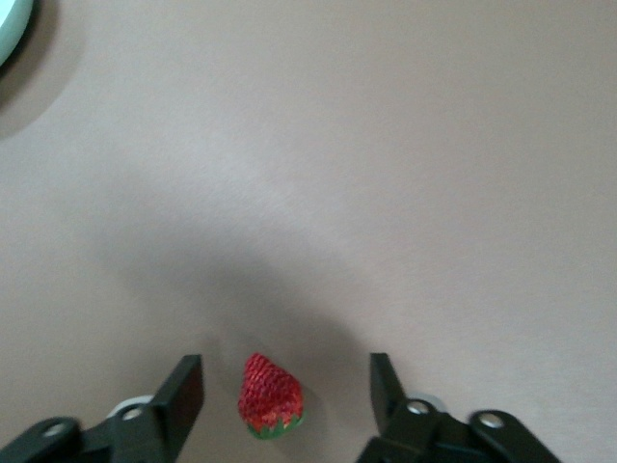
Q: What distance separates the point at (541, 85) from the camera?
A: 0.208 meters
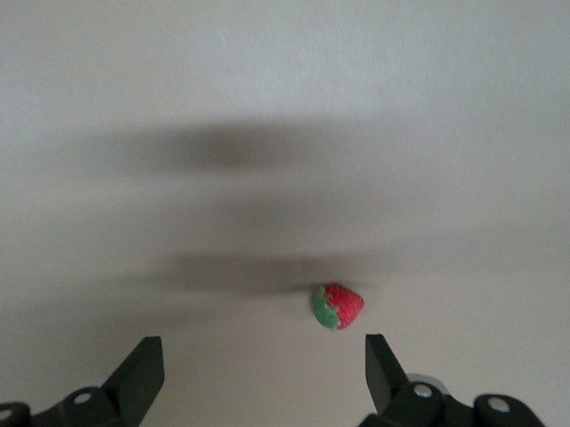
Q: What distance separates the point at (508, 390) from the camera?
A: 0.281 meters
